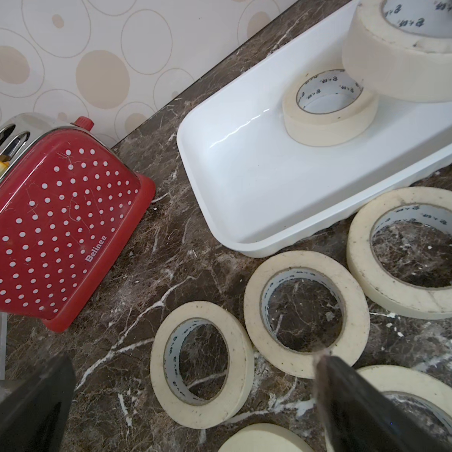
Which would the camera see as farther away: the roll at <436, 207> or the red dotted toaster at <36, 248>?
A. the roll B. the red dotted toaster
B
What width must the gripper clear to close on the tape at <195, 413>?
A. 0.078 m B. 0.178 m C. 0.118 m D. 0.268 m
C
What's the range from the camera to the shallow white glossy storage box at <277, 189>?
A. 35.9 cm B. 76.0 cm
A
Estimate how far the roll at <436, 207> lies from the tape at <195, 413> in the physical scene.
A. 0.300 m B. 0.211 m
A
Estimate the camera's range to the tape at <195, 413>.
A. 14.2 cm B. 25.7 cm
B
